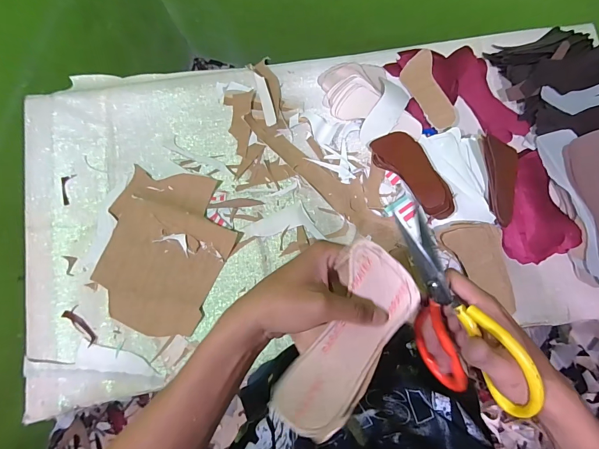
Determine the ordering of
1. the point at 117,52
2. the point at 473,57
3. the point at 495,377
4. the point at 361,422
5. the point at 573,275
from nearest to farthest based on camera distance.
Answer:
the point at 495,377 < the point at 361,422 < the point at 573,275 < the point at 473,57 < the point at 117,52

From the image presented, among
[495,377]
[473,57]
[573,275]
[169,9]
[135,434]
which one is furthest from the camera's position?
[169,9]

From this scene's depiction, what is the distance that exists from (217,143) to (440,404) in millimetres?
602

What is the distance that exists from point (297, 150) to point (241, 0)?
81.8 cm

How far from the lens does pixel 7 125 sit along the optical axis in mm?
906

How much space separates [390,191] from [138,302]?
1.703ft

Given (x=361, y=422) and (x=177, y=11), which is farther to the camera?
(x=177, y=11)

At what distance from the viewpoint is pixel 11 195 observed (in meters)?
0.94

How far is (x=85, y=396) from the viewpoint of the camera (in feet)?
2.16

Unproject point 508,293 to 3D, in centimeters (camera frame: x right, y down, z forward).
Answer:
(37.4, 12.3, 58.0)

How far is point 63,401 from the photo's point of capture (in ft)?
2.15

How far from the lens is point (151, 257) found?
68.6 cm

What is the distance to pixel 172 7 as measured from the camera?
4.448 ft

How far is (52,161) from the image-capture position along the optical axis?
28.94 inches

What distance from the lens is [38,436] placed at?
1.26 metres

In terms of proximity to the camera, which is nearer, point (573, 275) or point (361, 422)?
point (361, 422)

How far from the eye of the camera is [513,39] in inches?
28.24

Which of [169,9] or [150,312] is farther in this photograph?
[169,9]

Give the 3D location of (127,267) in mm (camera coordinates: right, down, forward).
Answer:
(-317, 81, 687)

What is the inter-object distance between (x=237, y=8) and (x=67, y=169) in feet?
2.84

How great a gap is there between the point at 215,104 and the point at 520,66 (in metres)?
0.61

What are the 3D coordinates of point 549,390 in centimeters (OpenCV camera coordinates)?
(21.2, 14.1, 27.2)

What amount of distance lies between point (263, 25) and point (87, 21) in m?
0.55
